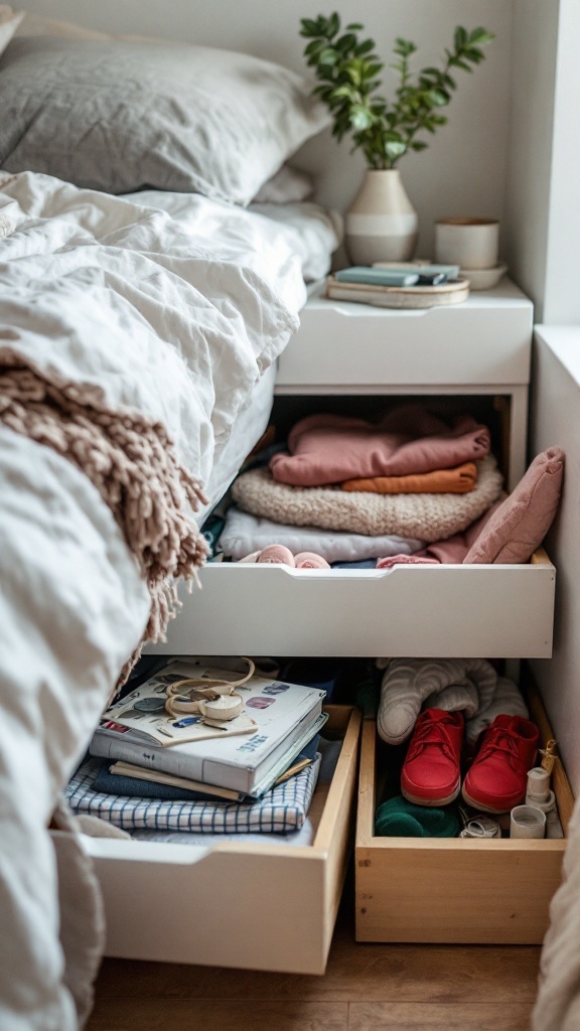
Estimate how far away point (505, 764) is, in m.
1.257
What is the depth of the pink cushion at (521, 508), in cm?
129.8
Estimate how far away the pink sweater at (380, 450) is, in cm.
154.6
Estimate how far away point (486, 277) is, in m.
1.744
